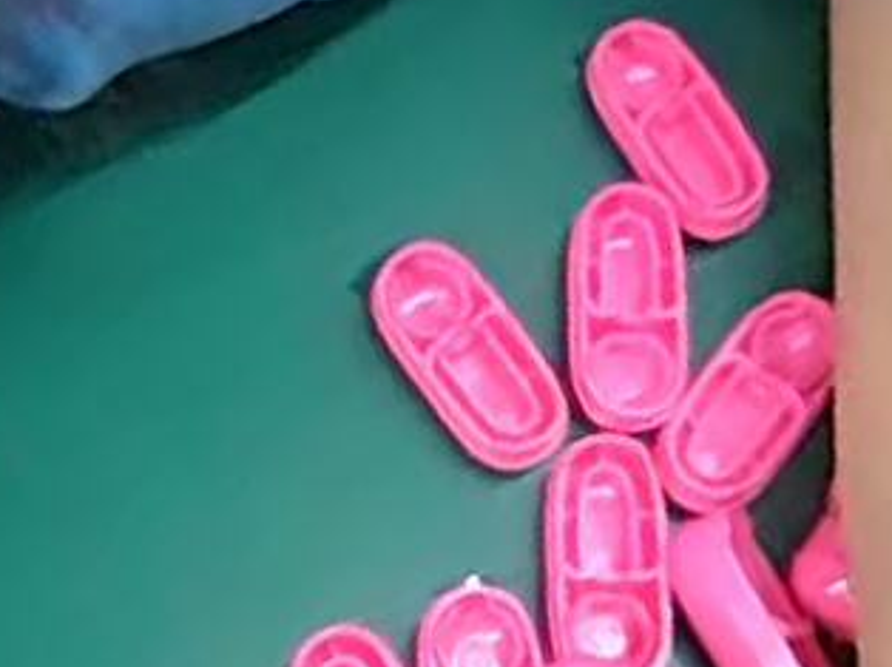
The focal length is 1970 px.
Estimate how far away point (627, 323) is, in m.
0.270
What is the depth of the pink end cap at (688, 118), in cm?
28.1
